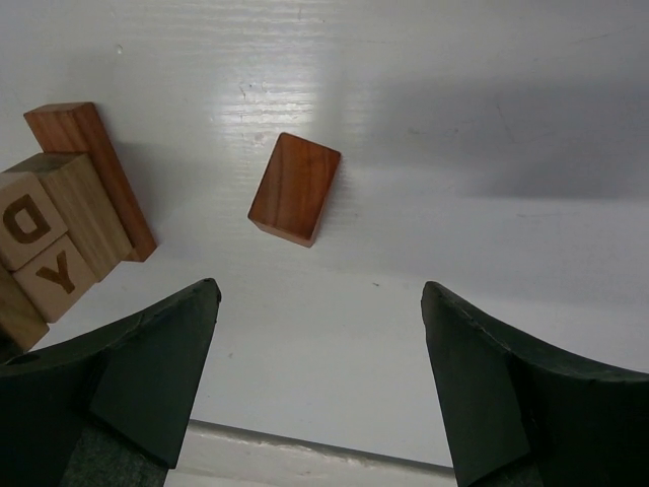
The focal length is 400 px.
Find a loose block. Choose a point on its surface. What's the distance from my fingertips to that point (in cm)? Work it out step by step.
Where the fingertips would meet: pixel (318, 290), depth ≈ 14.9 cm
Loose block: pixel (294, 189), depth ≈ 17.7 cm
Forward = object depth - fingertip depth = 17.7 - 14.9 = 2.8 cm
Right of the fingertips ≈ -1.2 cm
Down from the fingertips ≈ -4.2 cm
Total distance = sqrt(forward^2 + right^2 + down^2) = sqrt(2.8^2 + (-1.2)^2 + (-4.2)^2) = 5.2 cm
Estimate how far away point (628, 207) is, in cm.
16.7
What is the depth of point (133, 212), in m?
0.22
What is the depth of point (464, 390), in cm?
10.1
